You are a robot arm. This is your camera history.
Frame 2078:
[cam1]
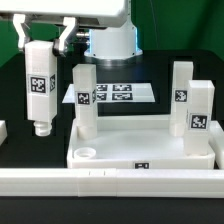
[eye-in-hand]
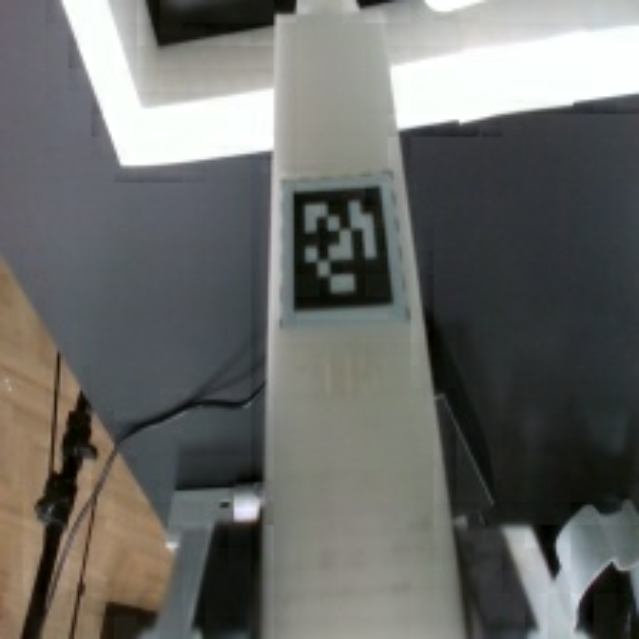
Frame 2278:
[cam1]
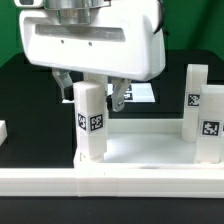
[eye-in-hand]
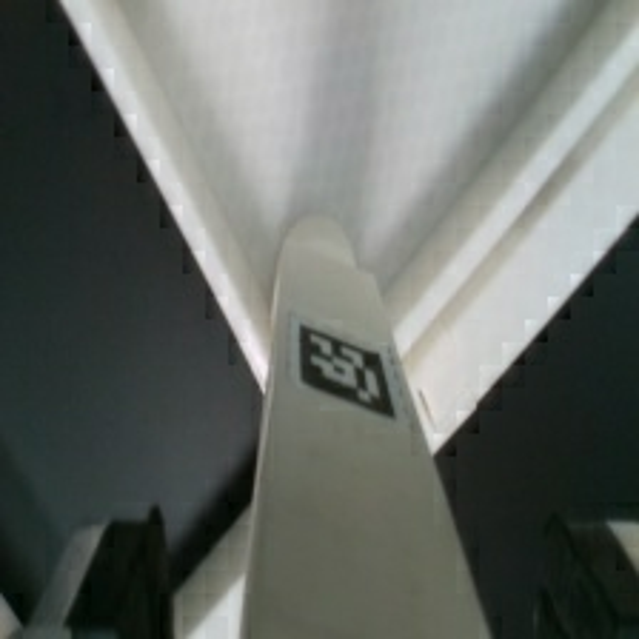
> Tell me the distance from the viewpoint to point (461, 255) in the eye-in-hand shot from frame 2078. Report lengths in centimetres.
30.0 cm.
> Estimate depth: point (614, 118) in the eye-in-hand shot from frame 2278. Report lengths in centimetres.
14.9 cm.
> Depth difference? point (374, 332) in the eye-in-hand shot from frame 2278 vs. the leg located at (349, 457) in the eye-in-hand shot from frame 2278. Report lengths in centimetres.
4.6 cm.
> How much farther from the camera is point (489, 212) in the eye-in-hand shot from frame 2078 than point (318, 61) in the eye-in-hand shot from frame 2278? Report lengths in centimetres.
11.4 cm.
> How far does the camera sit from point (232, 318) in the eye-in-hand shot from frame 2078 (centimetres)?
34.3 cm.
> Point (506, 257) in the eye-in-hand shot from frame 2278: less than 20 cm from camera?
Yes.
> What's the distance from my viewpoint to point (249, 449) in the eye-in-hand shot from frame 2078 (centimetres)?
43.2 cm.
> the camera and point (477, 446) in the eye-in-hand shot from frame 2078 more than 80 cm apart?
No.
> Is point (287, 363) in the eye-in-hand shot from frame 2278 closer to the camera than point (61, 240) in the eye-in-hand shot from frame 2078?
Yes.
